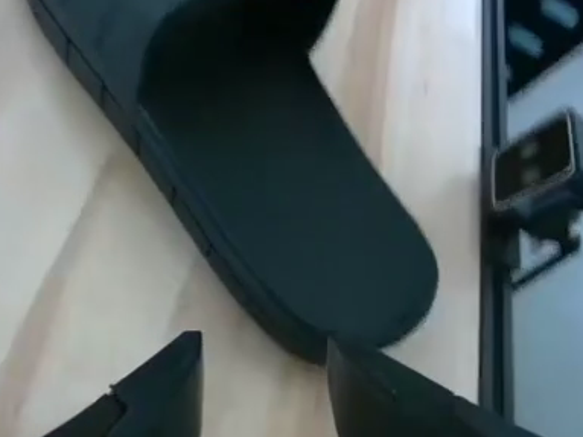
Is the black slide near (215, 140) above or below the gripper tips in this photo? above
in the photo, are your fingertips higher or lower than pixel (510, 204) lower
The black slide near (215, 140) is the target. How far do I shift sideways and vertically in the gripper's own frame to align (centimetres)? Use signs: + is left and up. [1.3, 3.5]
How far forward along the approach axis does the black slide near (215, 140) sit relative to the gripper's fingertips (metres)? 0.105
